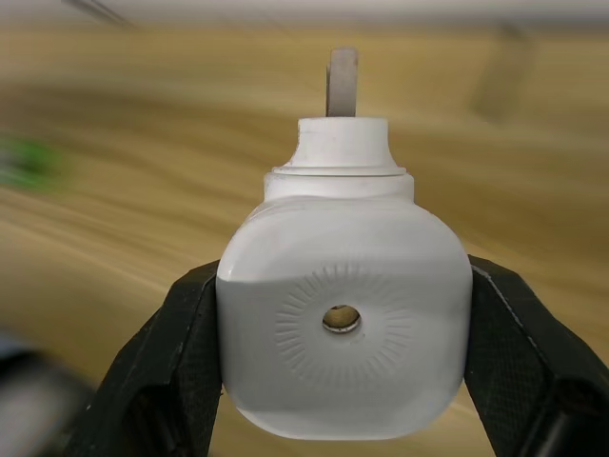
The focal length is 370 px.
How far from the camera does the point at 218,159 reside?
257mm

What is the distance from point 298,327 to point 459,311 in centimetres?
3.5

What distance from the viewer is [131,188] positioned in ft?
0.95

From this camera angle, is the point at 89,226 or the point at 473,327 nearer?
the point at 473,327

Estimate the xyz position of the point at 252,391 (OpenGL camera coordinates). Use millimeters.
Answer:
(-12, -37, -83)

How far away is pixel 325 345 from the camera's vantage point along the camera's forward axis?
8.2 centimetres

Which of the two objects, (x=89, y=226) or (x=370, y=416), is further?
(x=89, y=226)

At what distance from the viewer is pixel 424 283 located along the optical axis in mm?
78

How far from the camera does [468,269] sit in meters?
0.08

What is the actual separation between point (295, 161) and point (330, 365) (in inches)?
1.88

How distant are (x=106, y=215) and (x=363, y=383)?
28.2 cm

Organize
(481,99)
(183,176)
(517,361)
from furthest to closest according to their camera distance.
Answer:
(183,176), (481,99), (517,361)

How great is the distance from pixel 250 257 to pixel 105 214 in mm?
270

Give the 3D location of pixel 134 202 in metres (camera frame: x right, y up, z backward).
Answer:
(-0.132, 0.020, -0.287)

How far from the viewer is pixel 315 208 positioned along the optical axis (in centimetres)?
8.0

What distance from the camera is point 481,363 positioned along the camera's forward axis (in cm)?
8.0

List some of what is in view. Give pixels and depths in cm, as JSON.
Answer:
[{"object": "heater", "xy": [343, 328], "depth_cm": 8.5}]

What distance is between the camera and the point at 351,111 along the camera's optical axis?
0.09m
